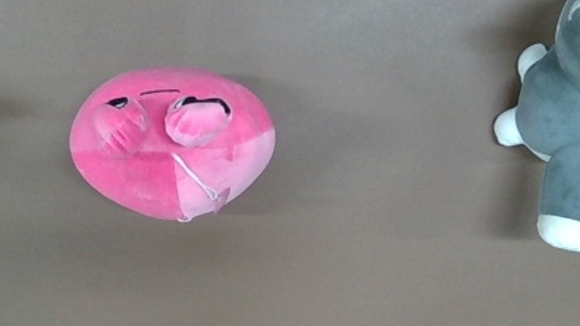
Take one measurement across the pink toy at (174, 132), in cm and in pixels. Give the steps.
True size ≈ 14.3 cm
Edges: (136, 210), (205, 72)
Size in pixels = sqrt((205 - 136)^2 + (210 - 72)^2) = 154 px
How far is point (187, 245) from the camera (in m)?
0.64
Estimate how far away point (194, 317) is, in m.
0.66
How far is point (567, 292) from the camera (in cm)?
65.5
